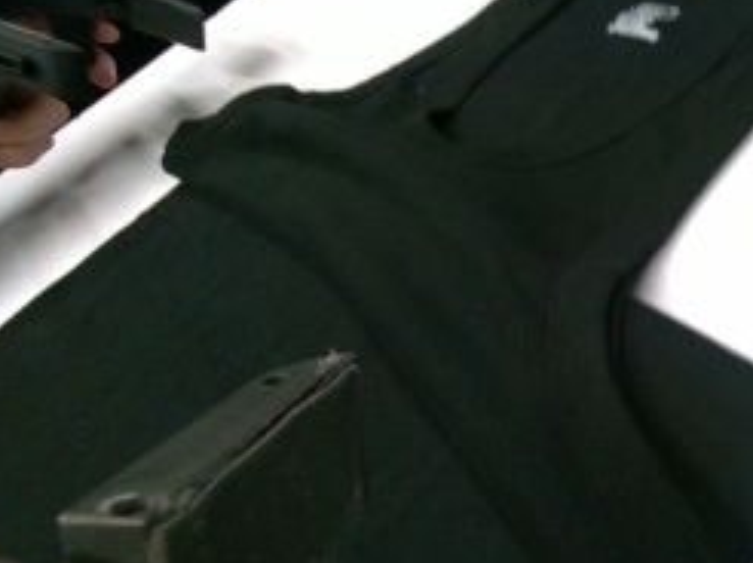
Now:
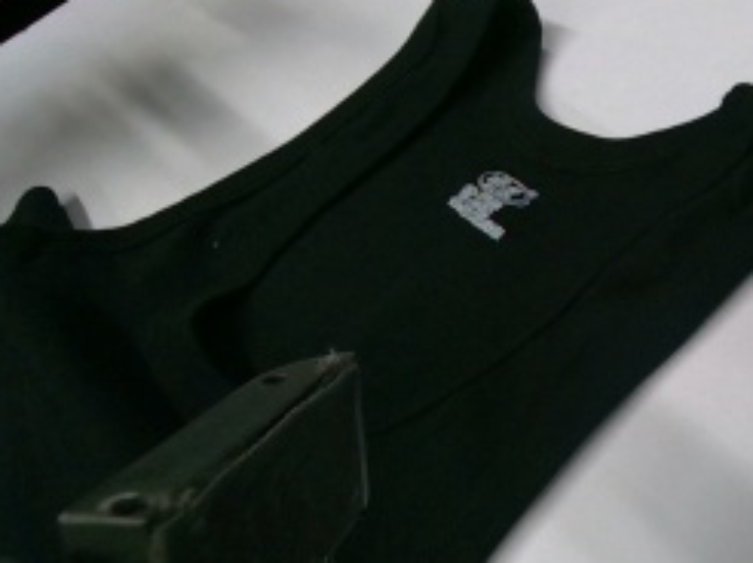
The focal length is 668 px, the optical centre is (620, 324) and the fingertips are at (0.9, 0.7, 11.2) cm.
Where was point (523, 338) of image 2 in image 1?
[688, 87]
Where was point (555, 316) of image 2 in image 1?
[711, 70]
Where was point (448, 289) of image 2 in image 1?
[620, 74]
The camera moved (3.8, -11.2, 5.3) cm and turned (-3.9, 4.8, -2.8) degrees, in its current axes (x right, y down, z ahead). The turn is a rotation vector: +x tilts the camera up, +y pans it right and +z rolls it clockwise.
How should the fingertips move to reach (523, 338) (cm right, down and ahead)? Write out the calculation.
In image 1: (688, 87)
Lens distortion: small
With the camera's turn undone = (688, 87) rotated by (3.9, -4.8, 2.8) degrees = (646, 38)
Shift in y = 38 - 338 = -300 px
Pixels from centre = 38 - 324 = -286 px
Depth = (focal length * move down - pixels from centre * move ahead) / shift = (668 * (-11.2) - (-286) * 5.3) / (-300) = (-7481.6 - (-1515.8)) / (-300) = -5965.8 / (-300) = 19.9 cm
Right of the camera = (x - centre x) * depth / focal length = (523 - 620) * 19.9 / 668 = -2.9 cm
Down from the camera = (y - centre y) * depth / focal length = (338 - 324) * 19.9 / 668 = 0.4 cm
Offset = (right, down, depth) - fingertips = (-2.9, 0.4, 19.9) - (0.9, 0.7, 11.2) = (-3.8, -0.3, 8.7) cm
Would the fingertips close on that exact spot? no
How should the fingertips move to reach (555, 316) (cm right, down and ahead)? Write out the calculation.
In image 1: (711, 70)
Lens distortion: small
With the camera's turn undone = (711, 70) rotated by (3.9, -4.8, 2.8) degrees = (670, 23)
Shift in y = 23 - 316 = -293 px
Pixels from centre = 23 - 324 = -301 px
Depth = (focal length * move down - pixels from centre * move ahead) / shift = (668 * (-11.2) - (-301) * 5.3) / (-293) = (-7481.6 - (-1595.3)) / (-293) = -5886.3 / (-293) = 20.1 cm
Right of the camera = (x - centre x) * depth / focal length = (555 - 620) * 20.1 / 668 = -2.0 cm
Down from the camera = (y - centre y) * depth / focal length = (316 - 324) * 20.1 / 668 = -0.2 cm
Offset = (right, down, depth) - fingertips = (-2.0, -0.2, 20.1) - (0.9, 0.7, 11.2) = (-2.9, -0.9, 8.9) cm
Would the fingertips close on that exact spot? no
